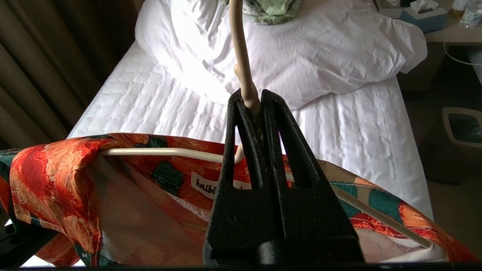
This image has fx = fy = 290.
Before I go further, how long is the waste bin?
about 1.2ft
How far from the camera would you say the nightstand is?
about 4.3ft
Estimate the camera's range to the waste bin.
about 3.8ft
